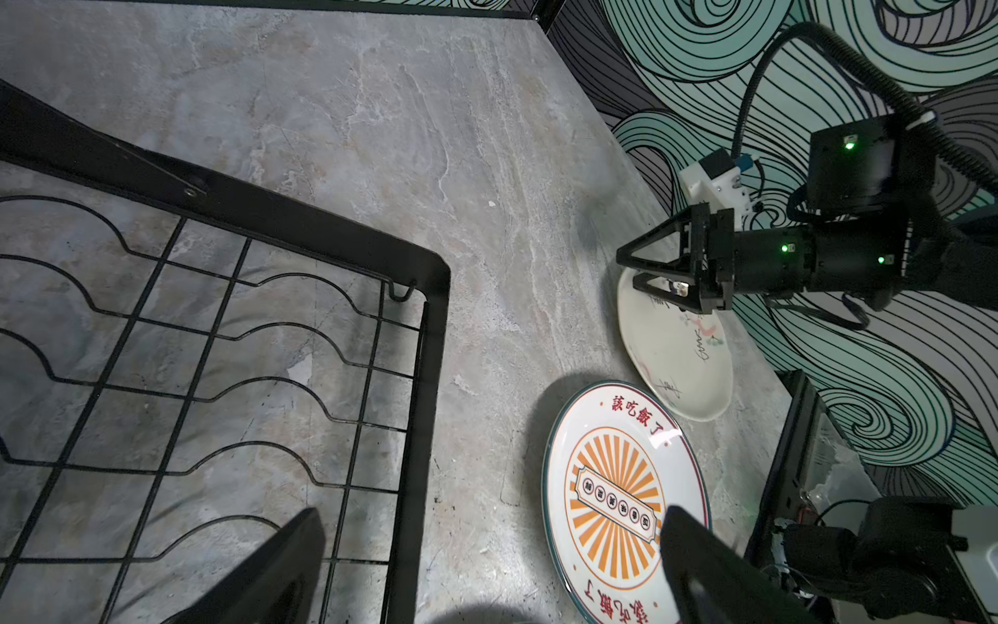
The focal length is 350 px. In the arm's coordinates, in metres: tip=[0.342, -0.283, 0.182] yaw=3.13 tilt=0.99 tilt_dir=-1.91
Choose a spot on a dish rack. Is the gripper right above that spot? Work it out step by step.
Dish rack: pixel (130, 458)
Going straight down, the gripper lands at: (380, 505)
Offset right in the image ≈ -0.131 m
Offset up in the image ≈ 0.022 m
Image right, in the arm's axes = (cos(yaw), sin(yaw)) = (cos(3.13), sin(3.13)) = (-1.000, 0.012)
Image up, in the arm's axes = (-sin(yaw), cos(yaw)) = (-0.012, -1.000)
Move = offset right · image right + offset up · image up = -0.131 · (-1.000, 0.012) + 0.022 · (-0.012, -1.000) = (0.131, -0.024) m
New position = tip + move = (0.342, -0.283) + (0.131, -0.024) = (0.473, -0.307) m
Length of the move = √(0.131² + (-0.024)²) = 0.133 m
Lined up (within 0.02 m)? 0.133 ≥ 0.02, so no
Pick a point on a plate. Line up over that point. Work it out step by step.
Plate: pixel (673, 341)
Going straight down, the gripper lands at: (380, 505)
Offset right in the image ≈ 0.347 m
Offset up in the image ≈ 0.171 m
Image right, in the arm's axes = (cos(yaw), sin(yaw)) = (cos(3.13), sin(3.13)) = (-1.000, 0.012)
Image up, in the arm's axes = (-sin(yaw), cos(yaw)) = (-0.012, -1.000)
Move = offset right · image right + offset up · image up = 0.347 · (-1.000, 0.012) + 0.171 · (-0.012, -1.000) = (-0.349, -0.167) m
New position = tip + move = (0.342, -0.283) + (-0.349, -0.167) = (-0.007, -0.450) m
Length of the move = √((-0.349)² + (-0.167)²) = 0.387 m
Lined up before moving (within 0.02 m)? 0.387 ≥ 0.02, so no
